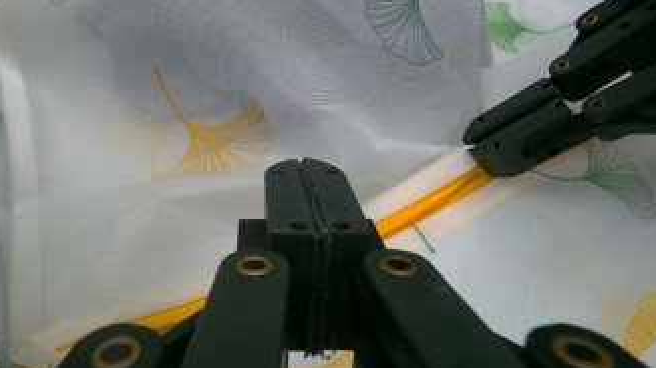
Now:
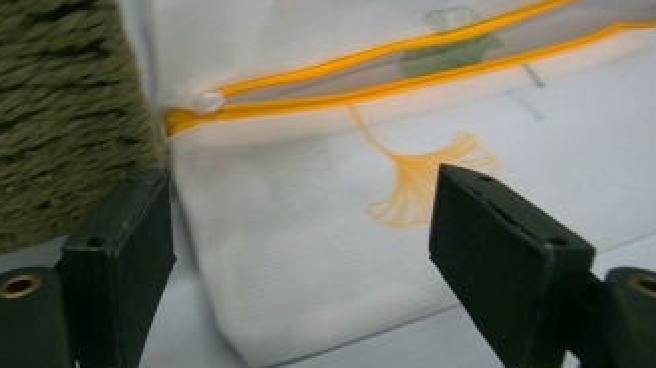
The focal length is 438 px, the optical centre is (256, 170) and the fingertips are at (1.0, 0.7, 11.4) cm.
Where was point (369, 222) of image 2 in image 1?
out of view
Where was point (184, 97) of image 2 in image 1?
[40, 355]
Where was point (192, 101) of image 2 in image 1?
[47, 363]
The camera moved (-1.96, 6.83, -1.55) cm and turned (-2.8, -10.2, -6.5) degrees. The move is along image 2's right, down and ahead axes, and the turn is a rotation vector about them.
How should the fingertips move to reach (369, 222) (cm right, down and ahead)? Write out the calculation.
Match in image 1: out of view, so can't triangulate
Estimated depth ≈ 13.8 cm
Right of the camera = (x - centre x) * depth / focal length = (369 - 256) * 13.8 / 438 = 3.6 cm
Down from the camera = (y - centre y) * depth / focal length = (222 - 170) * 13.8 / 438 = 1.6 cm
From the fingertips = (right, down, depth) - fingertips = (3.6, 1.6, 13.8) - (1.0, 0.7, 11.4) = (2.6, 0.9, 2.4) cm
If I closed now, would that point be between the fingertips? no
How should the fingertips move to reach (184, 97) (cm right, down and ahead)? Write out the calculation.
Match in image 1: (40, 355)
Lens distortion: small
With the camera's turn undone = (40, 355) rotated by (2.8, 10.2, 6.5) degrees = (116, 299)
Disparity in y = 299 - 97 = 202 px
Pixels from centre = 299 - 170 = 129 px
Depth = (focal length * move down - pixels from centre * move ahead) / disparity = (438 * 6.83 - 129 * (-1.55)) / 202 = (2991.54 - (-199.95)) / 202 = 3191.49 / 202 = 15.8 cm
Right of the camera = (x - centre x) * depth / focal length = (184 - 256) * 15.8 / 438 = -2.6 cm
Down from the camera = (y - centre y) * depth / focal length = (97 - 170) * 15.8 / 438 = -2.6 cm
From the fingertips = (right, down, depth) - fingertips = (-2.6, -2.6, 15.8) - (1.0, 0.7, 11.4) = (-3.6, -3.3, 4.4) cm
If I closed now, would that point be between the fingertips? no
